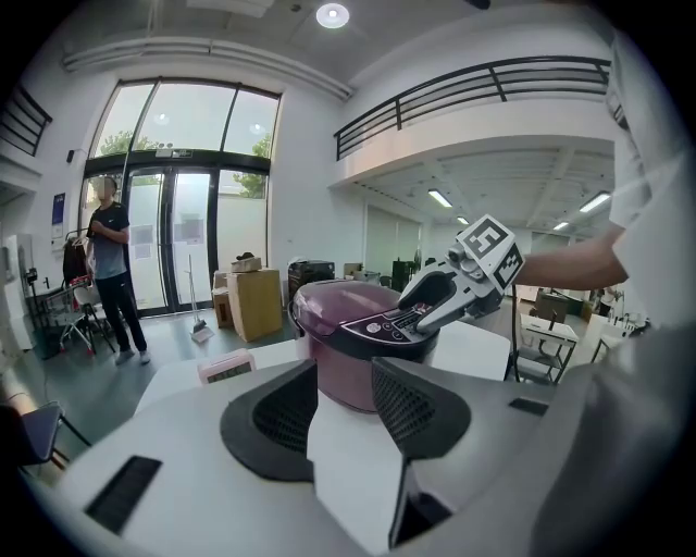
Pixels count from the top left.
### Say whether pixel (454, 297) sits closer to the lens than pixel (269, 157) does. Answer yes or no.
yes

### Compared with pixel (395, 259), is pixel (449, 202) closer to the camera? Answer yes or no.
yes

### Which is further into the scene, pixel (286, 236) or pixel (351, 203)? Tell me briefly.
pixel (351, 203)

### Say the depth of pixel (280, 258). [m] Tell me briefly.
Somewhere near 2.91 metres.

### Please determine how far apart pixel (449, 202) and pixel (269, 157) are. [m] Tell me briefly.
Close to 4.04 metres.

